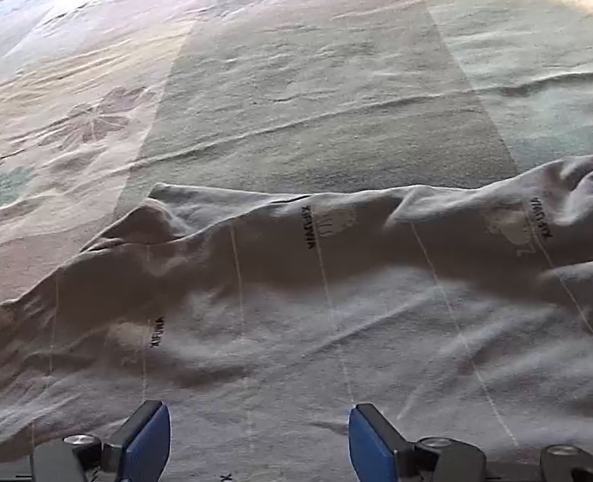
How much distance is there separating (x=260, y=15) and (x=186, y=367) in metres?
0.439

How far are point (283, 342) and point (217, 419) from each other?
0.043 m

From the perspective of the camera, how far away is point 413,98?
0.372 meters

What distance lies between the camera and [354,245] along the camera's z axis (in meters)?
0.266

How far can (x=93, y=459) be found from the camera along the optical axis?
0.094 m

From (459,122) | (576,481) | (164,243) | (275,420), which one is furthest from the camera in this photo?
(459,122)

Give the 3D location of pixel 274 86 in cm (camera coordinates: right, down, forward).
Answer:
(-1.6, -12.0, 43.4)

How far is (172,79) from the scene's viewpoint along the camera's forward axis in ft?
1.632

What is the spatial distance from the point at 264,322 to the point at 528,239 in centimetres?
12.0

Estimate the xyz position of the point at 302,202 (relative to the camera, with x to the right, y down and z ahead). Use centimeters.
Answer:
(0.3, -1.9, 27.9)

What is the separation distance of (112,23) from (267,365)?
65.1cm

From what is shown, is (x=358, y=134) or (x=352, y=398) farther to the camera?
(x=358, y=134)

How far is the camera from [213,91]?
0.455m

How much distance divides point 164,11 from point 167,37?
0.408ft

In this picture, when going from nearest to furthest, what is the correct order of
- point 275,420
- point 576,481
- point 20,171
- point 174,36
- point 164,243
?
1. point 576,481
2. point 275,420
3. point 164,243
4. point 20,171
5. point 174,36

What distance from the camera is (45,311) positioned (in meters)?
0.270

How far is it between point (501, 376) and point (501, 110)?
19.9 centimetres

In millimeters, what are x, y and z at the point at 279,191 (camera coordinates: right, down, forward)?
(-10, -28, 326)

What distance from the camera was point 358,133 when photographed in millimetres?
351

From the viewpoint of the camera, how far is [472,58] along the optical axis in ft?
1.323

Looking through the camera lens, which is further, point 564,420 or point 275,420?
point 275,420

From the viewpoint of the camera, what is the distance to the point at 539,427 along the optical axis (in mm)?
183
